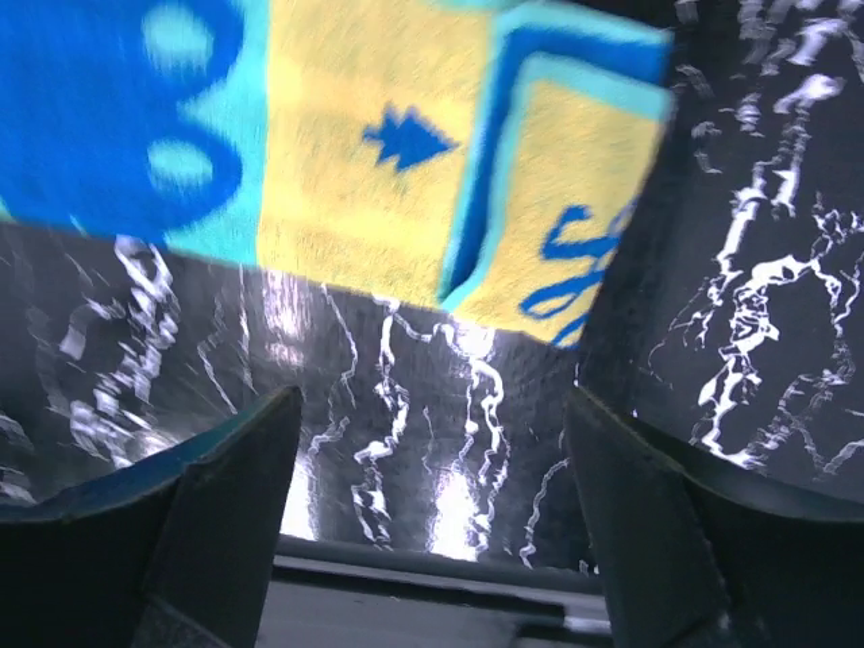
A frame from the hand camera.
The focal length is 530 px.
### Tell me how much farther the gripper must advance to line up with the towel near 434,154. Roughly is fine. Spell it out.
one hundred twenty-three millimetres

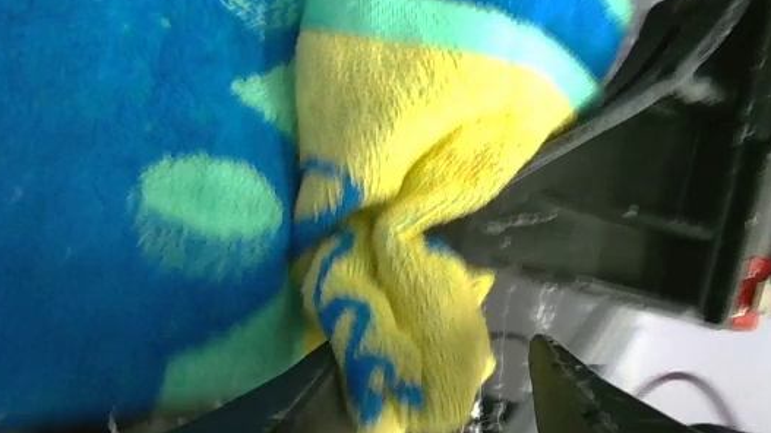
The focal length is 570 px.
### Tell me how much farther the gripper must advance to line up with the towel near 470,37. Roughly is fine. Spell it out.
thirty-four millimetres

